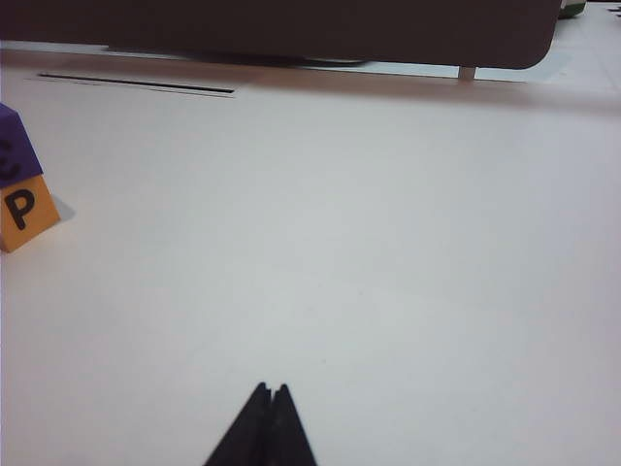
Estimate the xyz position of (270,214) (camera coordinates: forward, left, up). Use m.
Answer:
(0.386, 0.040, 0.015)

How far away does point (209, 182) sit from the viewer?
1.429 ft

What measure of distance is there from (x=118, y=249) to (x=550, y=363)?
1.018 ft

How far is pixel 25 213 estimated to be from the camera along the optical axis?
0.352 m

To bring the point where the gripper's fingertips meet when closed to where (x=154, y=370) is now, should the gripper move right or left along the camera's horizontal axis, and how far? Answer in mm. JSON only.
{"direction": "left", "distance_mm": 84}

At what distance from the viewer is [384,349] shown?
0.869 feet

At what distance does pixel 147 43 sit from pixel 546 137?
665mm

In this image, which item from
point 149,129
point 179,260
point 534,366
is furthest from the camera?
point 149,129

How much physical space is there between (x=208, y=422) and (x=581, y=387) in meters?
0.202

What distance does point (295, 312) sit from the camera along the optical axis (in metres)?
0.291

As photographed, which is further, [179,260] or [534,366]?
[179,260]

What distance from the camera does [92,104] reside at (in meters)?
0.616

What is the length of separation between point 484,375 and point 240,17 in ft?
2.164

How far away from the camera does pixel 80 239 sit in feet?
1.183

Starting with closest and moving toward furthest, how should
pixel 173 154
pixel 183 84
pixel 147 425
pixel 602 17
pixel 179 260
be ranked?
pixel 147 425 → pixel 179 260 → pixel 173 154 → pixel 183 84 → pixel 602 17

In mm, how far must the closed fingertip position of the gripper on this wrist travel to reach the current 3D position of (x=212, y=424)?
153

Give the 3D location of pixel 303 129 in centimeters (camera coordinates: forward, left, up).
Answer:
(53.5, 1.6, 12.4)

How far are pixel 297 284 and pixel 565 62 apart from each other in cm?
68.2

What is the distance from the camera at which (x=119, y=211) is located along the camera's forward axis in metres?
0.395

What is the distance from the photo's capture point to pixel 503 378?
0.814 ft

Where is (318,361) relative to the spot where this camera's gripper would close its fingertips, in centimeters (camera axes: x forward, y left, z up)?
(16.3, -1.0, -3.9)

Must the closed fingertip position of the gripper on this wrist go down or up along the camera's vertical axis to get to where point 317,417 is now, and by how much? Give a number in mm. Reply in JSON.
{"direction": "down", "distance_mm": 60}

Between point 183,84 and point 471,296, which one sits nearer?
point 471,296

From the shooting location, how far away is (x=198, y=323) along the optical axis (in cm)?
28.4

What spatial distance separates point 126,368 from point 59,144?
0.363m

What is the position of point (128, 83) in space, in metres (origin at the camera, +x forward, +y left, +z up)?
(0.692, 0.292, 0.232)

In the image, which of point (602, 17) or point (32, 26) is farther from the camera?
point (602, 17)
